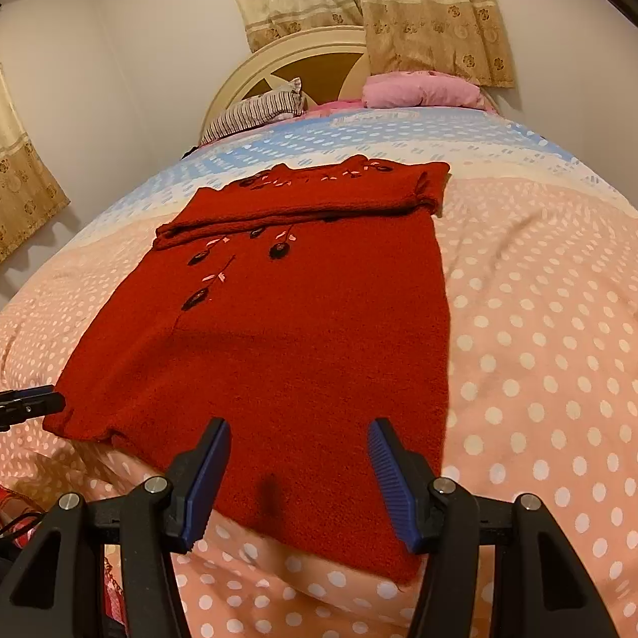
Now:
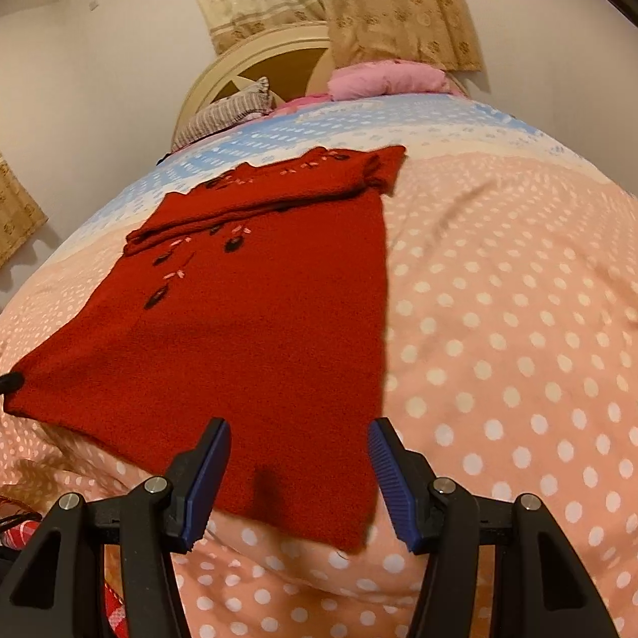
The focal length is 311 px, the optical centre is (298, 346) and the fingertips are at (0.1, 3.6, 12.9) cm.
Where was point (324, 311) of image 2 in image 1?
[383, 336]
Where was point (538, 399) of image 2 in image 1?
[581, 443]
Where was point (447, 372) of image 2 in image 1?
[503, 412]
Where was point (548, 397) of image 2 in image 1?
[590, 441]
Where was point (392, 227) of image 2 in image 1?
[445, 252]
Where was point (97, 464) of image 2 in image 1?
[116, 470]
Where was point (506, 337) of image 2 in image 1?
[557, 380]
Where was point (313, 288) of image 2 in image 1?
[370, 310]
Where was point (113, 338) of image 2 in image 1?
[145, 339]
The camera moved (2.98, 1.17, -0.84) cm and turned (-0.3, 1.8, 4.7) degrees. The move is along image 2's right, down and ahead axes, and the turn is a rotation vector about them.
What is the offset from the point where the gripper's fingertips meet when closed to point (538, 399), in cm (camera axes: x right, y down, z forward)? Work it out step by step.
Same point in image 1: (581, 443)
Lens distortion: too large to triangulate
Estimated depth: about 12.3 cm
Right of the camera: about 12.3 cm
Down from the camera: about 2.7 cm
From the fingertips = (right, down, depth) - fingertips = (12.3, 2.7, 12.3) - (0.1, 3.6, 12.9) = (12.2, -0.9, -0.6) cm
Between the fingers? no
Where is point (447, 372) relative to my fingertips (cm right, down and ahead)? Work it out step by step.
Same point in image 1: (503, 412)
Lens distortion: too large to triangulate
Estimated depth: about 14.7 cm
Right of the camera: about 7.6 cm
Down from the camera: about 1.4 cm
From the fingertips = (right, down, depth) - fingertips = (7.6, 1.4, 14.7) - (0.1, 3.6, 12.9) = (7.5, -2.2, 1.8) cm
Between the fingers? no
